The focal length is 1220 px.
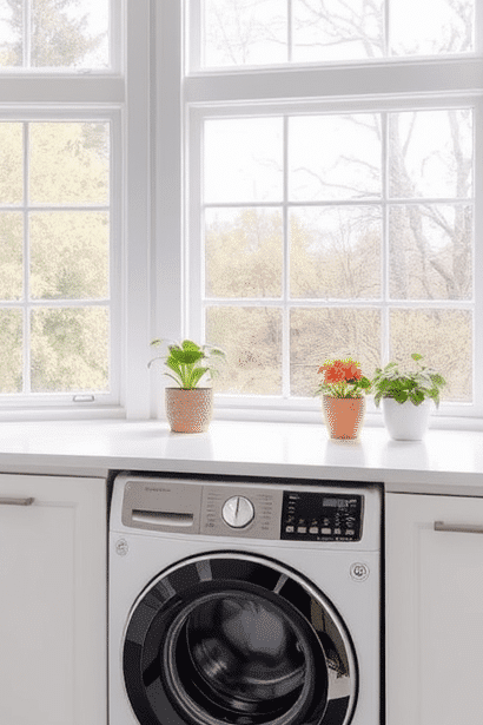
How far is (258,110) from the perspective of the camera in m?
3.38

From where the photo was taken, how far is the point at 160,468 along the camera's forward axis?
108 inches

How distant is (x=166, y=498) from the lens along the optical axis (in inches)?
107

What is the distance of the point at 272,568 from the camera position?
2631mm

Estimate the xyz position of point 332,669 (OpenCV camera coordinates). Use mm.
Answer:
(188, 640, 2615)

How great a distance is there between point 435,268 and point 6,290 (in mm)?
1175

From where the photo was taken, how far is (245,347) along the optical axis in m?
3.43

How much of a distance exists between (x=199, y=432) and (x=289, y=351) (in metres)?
0.41

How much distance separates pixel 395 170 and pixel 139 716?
5.14ft

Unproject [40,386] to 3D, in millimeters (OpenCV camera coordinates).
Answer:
(-566, 66, 3417)

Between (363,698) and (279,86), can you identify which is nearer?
(363,698)

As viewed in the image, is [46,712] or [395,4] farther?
[395,4]

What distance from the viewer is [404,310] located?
10.9 ft

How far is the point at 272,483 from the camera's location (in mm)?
2711

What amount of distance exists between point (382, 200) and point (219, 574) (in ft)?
3.90

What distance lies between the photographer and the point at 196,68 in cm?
342

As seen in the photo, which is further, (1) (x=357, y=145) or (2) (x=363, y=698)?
(1) (x=357, y=145)

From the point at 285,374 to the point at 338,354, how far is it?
0.52 feet

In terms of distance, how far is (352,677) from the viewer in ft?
8.59

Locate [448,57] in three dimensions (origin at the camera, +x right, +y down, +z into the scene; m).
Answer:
(0.54, -0.80, 3.25)

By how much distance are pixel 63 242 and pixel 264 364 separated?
660 mm
